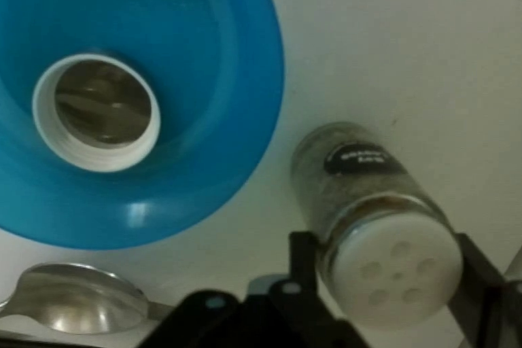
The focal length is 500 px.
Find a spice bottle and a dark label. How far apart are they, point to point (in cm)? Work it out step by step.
Spice bottle: at (391, 258), depth ≈ 14.5 cm
Dark label: at (355, 158), depth ≈ 18.0 cm
Difference across the image ≈ 3.3 cm
Depth difference = 18.0 - 14.5 = 3.5 cm
Straight-line distance = √(difference across the image² + depth difference²) = √(3.3² + 3.5²) = 4.8 cm
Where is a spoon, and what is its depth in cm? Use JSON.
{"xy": [71, 296], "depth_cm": 21.5}
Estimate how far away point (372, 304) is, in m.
0.151
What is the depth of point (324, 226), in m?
0.157
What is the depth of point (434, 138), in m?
0.226
